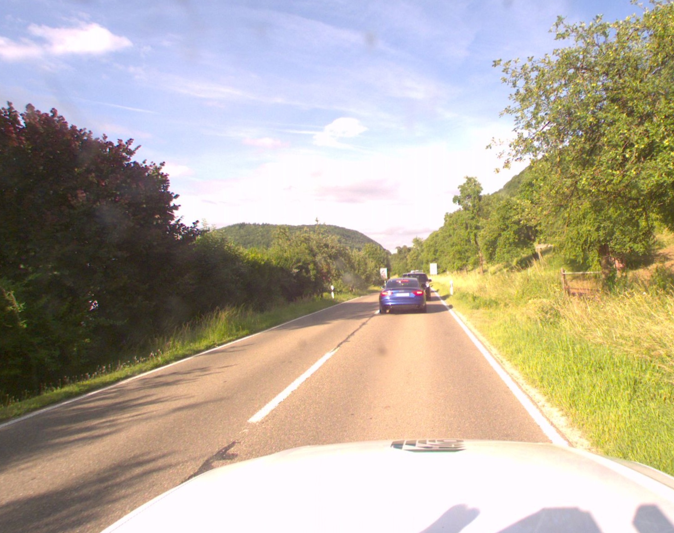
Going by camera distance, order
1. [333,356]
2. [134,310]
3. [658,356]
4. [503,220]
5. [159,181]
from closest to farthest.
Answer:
[658,356] < [333,356] < [134,310] < [159,181] < [503,220]

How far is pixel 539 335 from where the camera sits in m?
8.16

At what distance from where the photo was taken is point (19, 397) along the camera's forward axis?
1243 cm

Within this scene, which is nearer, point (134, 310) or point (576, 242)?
point (134, 310)

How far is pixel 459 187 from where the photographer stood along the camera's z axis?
4159 centimetres

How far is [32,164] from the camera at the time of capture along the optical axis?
12892mm

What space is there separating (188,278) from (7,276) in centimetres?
427

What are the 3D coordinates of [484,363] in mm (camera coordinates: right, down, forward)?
(2491, 1600, 7125)

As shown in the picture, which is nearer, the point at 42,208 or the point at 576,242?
the point at 42,208

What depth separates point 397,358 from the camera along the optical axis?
7.99m

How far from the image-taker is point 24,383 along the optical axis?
13307 millimetres

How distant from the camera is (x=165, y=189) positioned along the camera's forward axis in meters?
17.2

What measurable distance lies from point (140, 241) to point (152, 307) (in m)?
1.95

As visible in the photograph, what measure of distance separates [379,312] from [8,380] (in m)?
11.3

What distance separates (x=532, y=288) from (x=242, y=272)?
14133 millimetres

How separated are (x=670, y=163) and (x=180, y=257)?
13464 mm

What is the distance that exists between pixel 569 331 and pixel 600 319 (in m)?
1.09

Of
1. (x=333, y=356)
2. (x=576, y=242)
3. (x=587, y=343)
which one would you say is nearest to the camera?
(x=587, y=343)

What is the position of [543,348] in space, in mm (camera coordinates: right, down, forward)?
(3552, 1382, 7090)

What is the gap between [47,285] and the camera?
13.0m

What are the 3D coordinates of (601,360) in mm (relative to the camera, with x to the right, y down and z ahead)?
(3783, 1327, 5760)

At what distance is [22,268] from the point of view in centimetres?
1292

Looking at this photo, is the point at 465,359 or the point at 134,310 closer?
the point at 465,359
